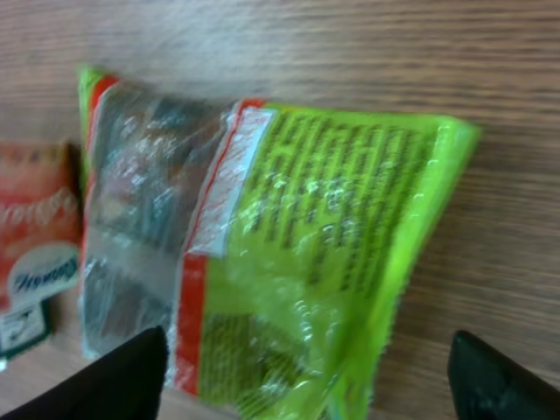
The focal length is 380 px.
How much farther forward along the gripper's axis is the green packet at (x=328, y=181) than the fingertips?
0.028 metres.
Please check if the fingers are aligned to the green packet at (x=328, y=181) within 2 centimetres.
Nope.
